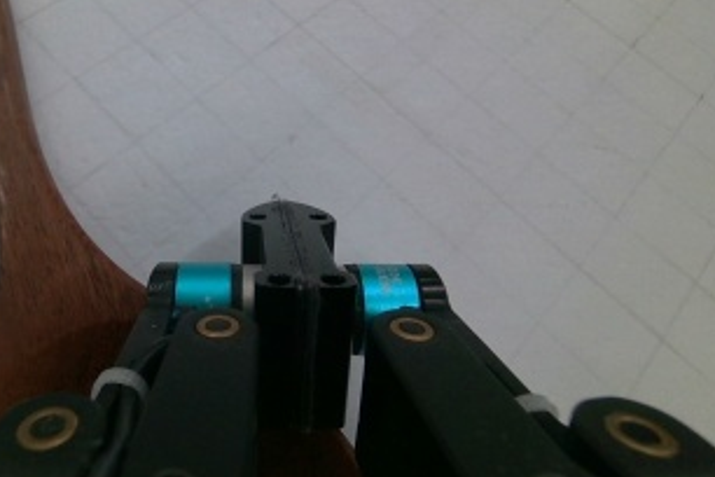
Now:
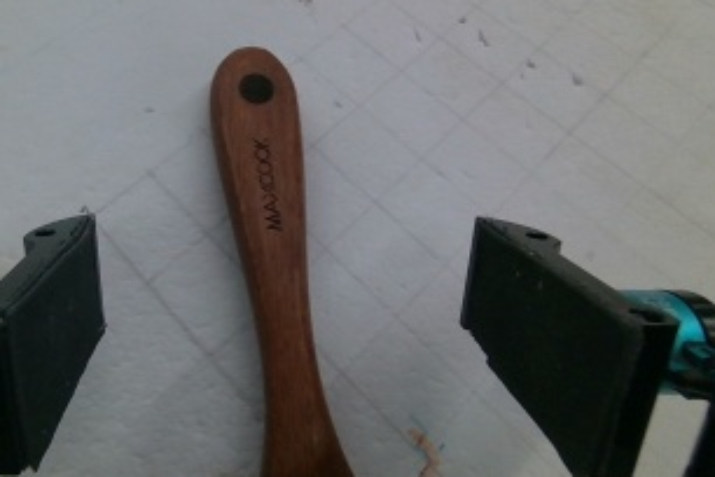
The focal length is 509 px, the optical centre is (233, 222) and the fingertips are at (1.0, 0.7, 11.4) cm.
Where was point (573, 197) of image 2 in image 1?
[287, 84]
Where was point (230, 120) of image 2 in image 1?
out of view
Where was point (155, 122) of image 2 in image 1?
out of view
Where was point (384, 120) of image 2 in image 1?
[105, 2]
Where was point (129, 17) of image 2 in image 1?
out of view
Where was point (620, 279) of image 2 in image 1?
[316, 162]
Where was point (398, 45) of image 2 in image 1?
out of view
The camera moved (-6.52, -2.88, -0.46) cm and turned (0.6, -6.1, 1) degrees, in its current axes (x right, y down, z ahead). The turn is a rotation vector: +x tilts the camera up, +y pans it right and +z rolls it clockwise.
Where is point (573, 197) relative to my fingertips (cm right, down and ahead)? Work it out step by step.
Same point in image 1: (287, 84)
Lens distortion: small
With the camera's turn undone = (287, 84) rotated by (-0.6, 6.1, -1) degrees = (340, 86)
Shift in x = 340 - 573 = -233 px
Pixels from centre = 340 - 233 = 107 px
Depth = (focal length * move right - pixels from centre * move ahead) / shift = (509 * (-6.52) - 107 * (-0.46)) / (-233) = (-3318.68 - (-49.22)) / (-233) = -3269.46 / (-233) = 14.0 cm
Right of the camera = (x - centre x) * depth / focal length = (573 - 233) * 14.0 / 509 = 9.4 cm
Down from the camera = (y - centre y) * depth / focal length = (197 - 222) * 14.0 / 509 = -0.7 cm
Offset = (right, down, depth) - fingertips = (9.4, -0.7, 14.0) - (1.0, 0.7, 11.4) = (8.4, -1.4, 2.6) cm
Between the fingers? no
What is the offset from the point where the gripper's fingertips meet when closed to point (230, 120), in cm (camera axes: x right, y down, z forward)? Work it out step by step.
Same point in image 1: out of view, so can't triangulate
Depth: about 13.3 cm
Right of the camera = (x - centre x) * depth / focal length = (230 - 233) * 13.3 / 509 = -0.1 cm
Down from the camera = (y - centre y) * depth / focal length = (120 - 222) * 13.3 / 509 = -2.7 cm
Offset = (right, down, depth) - fingertips = (-0.1, -2.7, 13.3) - (1.0, 0.7, 11.4) = (-1.1, -3.4, 1.9) cm
Between the fingers? no
